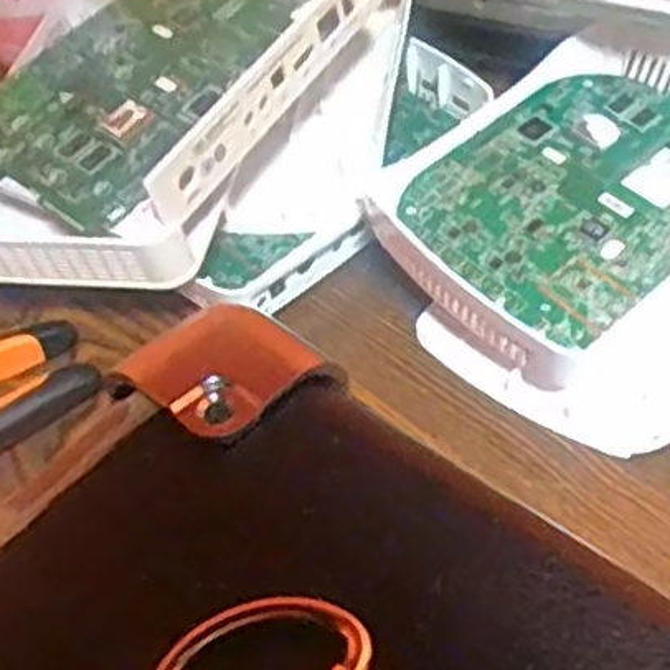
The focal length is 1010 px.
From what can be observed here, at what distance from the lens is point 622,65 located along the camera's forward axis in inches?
18.80

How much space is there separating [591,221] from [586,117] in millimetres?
62

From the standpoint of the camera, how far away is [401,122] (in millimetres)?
498

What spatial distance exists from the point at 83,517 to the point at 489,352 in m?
0.292

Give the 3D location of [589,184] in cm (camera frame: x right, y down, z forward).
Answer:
(11.0, -6.5, 43.1)

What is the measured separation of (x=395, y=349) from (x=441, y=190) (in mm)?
71

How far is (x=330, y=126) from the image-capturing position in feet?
1.542

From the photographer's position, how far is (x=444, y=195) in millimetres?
432

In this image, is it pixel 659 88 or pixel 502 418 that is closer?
pixel 502 418

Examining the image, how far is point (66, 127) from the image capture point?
0.424 meters

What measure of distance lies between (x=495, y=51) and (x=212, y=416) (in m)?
0.434

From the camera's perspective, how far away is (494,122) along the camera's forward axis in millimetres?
455

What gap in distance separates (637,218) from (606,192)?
1.7cm

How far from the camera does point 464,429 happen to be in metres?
0.400

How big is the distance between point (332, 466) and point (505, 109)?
13.19 inches

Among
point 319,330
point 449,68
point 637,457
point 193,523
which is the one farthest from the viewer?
point 449,68

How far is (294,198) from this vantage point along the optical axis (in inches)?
18.22

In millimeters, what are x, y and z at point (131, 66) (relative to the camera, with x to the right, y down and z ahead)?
(-88, -115, 438)

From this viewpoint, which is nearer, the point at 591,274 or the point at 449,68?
the point at 591,274

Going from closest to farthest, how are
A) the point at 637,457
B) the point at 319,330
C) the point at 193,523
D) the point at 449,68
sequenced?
the point at 193,523
the point at 637,457
the point at 319,330
the point at 449,68

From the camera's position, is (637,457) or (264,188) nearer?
(637,457)

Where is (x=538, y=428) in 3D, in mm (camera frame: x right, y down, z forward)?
(82, 38, 403)

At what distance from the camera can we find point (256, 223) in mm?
469
